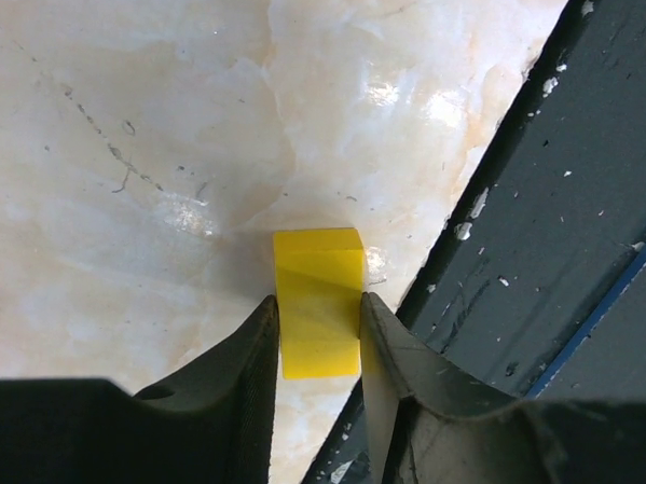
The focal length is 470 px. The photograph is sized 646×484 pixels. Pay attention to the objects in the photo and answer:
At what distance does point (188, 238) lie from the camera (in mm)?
137

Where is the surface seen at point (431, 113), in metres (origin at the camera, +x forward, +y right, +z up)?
(0.124, 0.029, 0.034)

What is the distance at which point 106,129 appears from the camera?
0.119 meters

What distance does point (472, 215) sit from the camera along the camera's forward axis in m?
0.140

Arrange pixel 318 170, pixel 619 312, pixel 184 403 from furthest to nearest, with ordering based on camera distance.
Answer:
1. pixel 619 312
2. pixel 318 170
3. pixel 184 403

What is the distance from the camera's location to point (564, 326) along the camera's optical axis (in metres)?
0.166

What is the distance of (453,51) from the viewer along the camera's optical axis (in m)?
0.116

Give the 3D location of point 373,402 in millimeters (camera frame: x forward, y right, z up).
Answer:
(106, 12, -37)

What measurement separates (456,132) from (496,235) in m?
0.037

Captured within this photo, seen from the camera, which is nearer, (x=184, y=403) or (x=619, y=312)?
(x=184, y=403)

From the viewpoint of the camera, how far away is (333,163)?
0.129m

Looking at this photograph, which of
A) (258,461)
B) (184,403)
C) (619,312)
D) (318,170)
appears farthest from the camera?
(619,312)

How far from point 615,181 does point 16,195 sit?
0.170 meters

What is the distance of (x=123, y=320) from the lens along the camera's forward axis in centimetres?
15.0

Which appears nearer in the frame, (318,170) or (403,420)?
(403,420)

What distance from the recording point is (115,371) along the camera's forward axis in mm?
161

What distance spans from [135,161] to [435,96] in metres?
0.081

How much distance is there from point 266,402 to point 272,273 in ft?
0.158

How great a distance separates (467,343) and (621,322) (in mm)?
55

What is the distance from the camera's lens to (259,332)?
0.107m

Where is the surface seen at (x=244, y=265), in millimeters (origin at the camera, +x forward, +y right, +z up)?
(144, -24, -7)

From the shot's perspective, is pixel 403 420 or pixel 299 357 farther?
pixel 299 357
